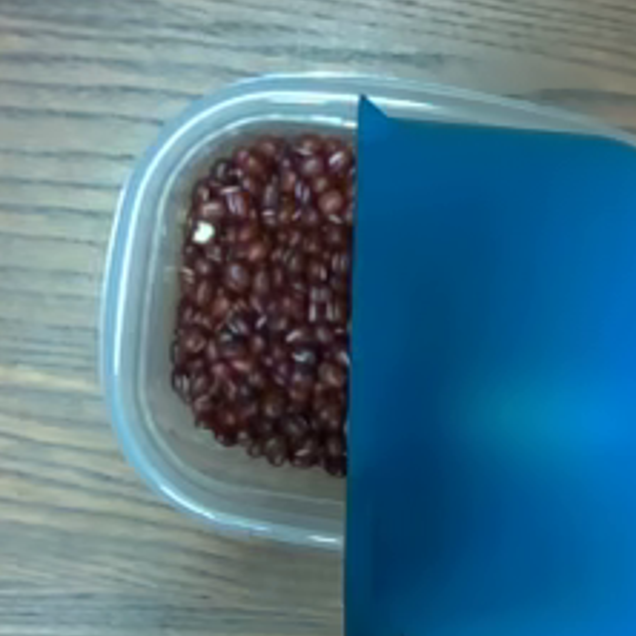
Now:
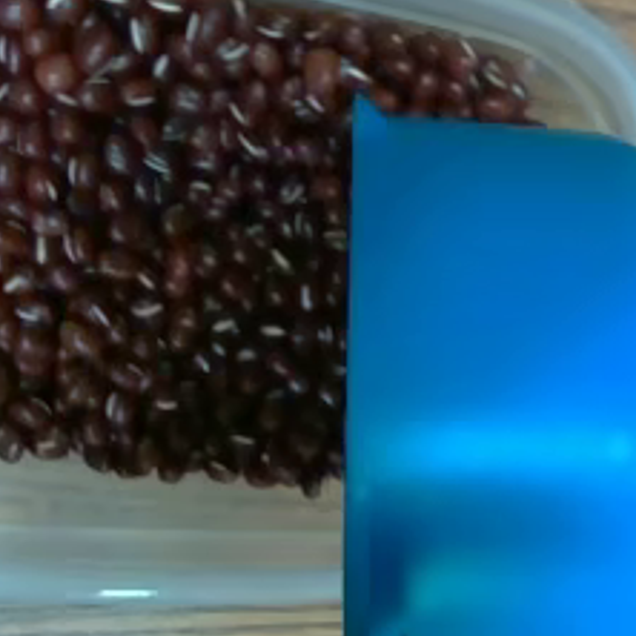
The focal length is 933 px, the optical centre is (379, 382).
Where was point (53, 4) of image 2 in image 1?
[332, 161]
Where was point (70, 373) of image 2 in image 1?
[322, 400]
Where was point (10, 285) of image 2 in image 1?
[290, 336]
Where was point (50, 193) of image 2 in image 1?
[321, 275]
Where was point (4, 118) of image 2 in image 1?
[296, 230]
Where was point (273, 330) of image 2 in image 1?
hidden
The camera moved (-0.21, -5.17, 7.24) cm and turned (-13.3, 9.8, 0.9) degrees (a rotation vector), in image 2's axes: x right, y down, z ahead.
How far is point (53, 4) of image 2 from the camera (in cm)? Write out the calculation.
Match in image 1: (332, 161)
Lens distortion: small
Without the rotation = (332, 161) rotated by (13.3, -9.8, -0.9) degrees = (151, -93)
Shift in x = 151 - 53 = 98 px
Pixels from centre = 151 - 379 = -228 px
Depth = (focal length · move right - pixels from centre · move ahead) / shift = (933 · (-0.21) - (-228) · 7.24) / 98 = (-195.93 - (-1650.72)) / 98 = 1454.79 / 98 = 14.8 cm
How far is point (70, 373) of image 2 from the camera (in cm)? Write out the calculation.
Match in image 1: (322, 400)
Lens distortion: small
Without the rotation = (322, 400) rotated by (13.3, -9.8, -0.9) degrees = (153, 180)
Shift in y = 180 - 373 = -193 px
Pixels from centre = 180 - 382 = -202 px
Depth = (focal length · move down - pixels from centre · move ahead) / shift = (933 · (-5.17) - (-202) · 7.24) / (-193) = (-4823.61 - (-1462.48)) / (-193) = -3361.13 / (-193) = 17.4 cm
